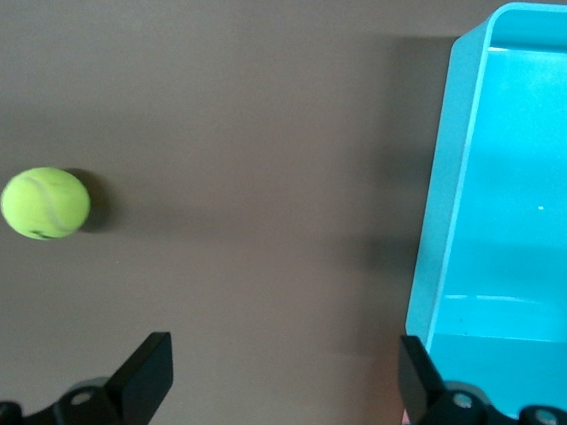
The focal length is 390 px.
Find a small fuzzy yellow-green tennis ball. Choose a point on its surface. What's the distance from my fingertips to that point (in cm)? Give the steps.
Where the fingertips would meet: pixel (288, 343), depth ≈ 16.4 cm
Small fuzzy yellow-green tennis ball: pixel (45, 203), depth ≈ 32.9 cm
Ahead = object depth − fingertip depth = 32.9 − 16.4 = 16.5 cm
Right of the fingertips ≈ -22.0 cm
Down from the fingertips ≈ -6.0 cm
Total distance = √(ahead² + right² + down²) = √(16.5² + (-22.0)² + (-6.0)²) = 28.1 cm
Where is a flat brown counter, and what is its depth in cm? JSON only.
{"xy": [241, 112], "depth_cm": 35.6}
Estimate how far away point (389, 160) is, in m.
0.367
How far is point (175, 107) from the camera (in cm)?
35.5
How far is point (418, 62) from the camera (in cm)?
33.9
